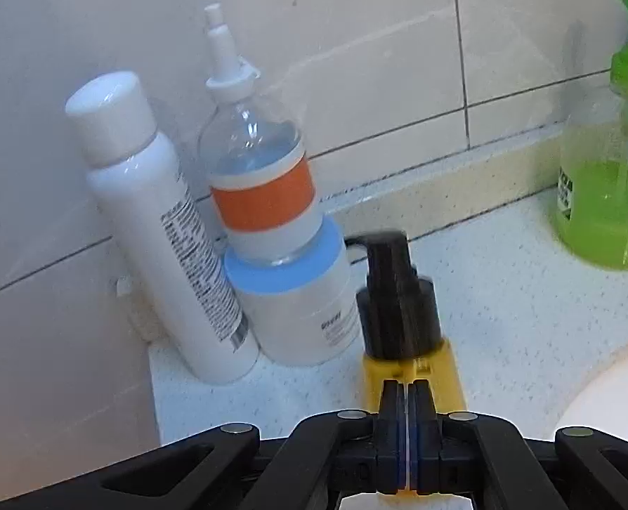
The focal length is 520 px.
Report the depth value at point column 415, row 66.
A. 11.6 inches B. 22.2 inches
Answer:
A
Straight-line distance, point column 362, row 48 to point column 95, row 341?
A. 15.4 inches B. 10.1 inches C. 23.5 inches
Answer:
B
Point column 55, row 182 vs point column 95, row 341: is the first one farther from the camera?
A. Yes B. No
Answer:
B
